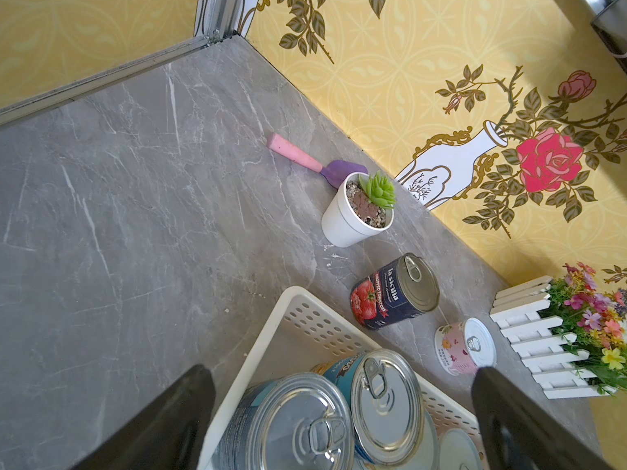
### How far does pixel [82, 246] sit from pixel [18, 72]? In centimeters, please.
21.5

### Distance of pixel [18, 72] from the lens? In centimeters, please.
33.4

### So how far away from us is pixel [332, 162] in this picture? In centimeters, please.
51.3

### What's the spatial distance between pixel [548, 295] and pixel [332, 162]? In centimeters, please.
47.5

